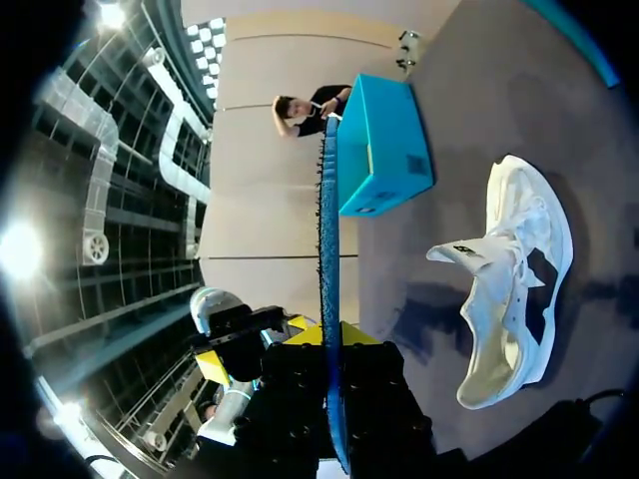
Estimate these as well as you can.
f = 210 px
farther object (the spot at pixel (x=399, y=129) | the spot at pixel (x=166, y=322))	The spot at pixel (x=166, y=322)
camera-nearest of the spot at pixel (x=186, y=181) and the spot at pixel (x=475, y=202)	The spot at pixel (x=475, y=202)
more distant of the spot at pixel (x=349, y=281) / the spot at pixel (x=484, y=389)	The spot at pixel (x=349, y=281)
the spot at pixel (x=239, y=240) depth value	1.61m
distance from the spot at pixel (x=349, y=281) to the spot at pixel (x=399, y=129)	1.51m
